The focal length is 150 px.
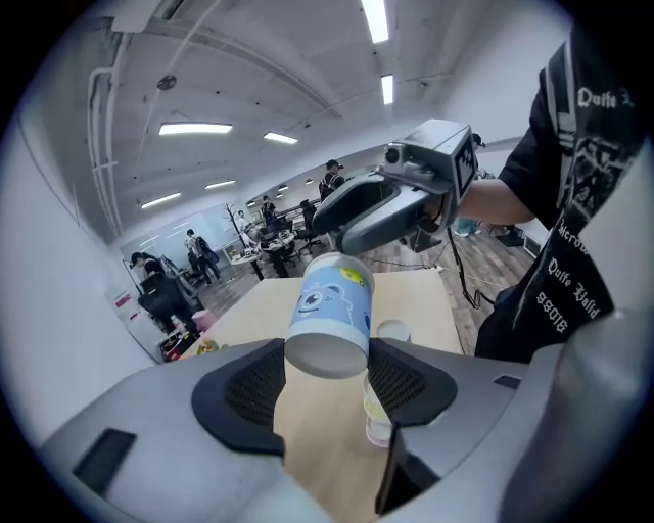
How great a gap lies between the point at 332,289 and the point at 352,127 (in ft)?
19.687

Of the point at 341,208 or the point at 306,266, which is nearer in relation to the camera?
the point at 341,208

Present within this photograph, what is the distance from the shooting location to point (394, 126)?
12.065 ft

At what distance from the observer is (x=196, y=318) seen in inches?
51.01

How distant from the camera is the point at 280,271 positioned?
2139 millimetres

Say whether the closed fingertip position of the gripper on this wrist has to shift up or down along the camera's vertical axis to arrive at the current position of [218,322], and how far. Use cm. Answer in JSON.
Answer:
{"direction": "down", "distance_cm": 26.6}

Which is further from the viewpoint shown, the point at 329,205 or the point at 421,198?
the point at 329,205

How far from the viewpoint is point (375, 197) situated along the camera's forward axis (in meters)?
0.181

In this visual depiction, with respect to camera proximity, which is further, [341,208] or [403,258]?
[403,258]

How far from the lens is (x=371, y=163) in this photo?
474.3 centimetres

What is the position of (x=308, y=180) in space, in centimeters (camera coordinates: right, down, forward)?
(-72.9, -311.2, 535.8)

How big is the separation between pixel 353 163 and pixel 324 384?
238.86 inches

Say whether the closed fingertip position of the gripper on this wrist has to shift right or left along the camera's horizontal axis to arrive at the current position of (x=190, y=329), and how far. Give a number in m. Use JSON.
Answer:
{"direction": "left", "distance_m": 1.566}

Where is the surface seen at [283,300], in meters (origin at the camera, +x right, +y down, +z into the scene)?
(-0.211, 0.184, 0.712)

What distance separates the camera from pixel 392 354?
68mm

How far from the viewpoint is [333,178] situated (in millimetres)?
2333

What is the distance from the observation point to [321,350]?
8.4 centimetres

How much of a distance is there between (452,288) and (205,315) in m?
2.698

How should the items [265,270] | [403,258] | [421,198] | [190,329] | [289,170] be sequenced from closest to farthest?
1. [421,198]
2. [190,329]
3. [403,258]
4. [265,270]
5. [289,170]

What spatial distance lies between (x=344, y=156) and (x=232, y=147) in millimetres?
3701

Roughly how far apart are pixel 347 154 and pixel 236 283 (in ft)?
17.280

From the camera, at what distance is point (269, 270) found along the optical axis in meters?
3.569

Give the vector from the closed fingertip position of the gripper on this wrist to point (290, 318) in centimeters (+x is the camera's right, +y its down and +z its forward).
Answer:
(-15.4, 16.8, 47.1)

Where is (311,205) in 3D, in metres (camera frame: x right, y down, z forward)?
(-0.382, -1.334, 3.460)

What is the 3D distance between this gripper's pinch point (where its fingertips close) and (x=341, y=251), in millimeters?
64

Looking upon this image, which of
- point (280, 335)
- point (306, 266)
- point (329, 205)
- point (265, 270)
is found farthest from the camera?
point (265, 270)

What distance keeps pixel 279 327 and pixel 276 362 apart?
0.531 meters
